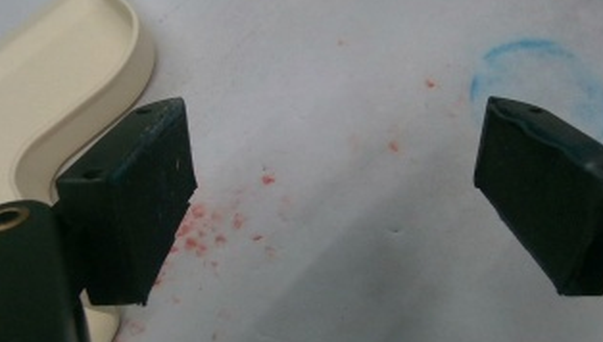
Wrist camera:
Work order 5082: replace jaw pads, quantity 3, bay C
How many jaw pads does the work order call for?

The work order calls for 3 jaw pads.

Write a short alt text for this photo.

Red crumbs scattered on a pale surface

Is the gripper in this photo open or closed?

The gripper is open.

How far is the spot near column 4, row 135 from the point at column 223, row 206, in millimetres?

115

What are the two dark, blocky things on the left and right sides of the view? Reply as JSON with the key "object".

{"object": "gripper jaws"}

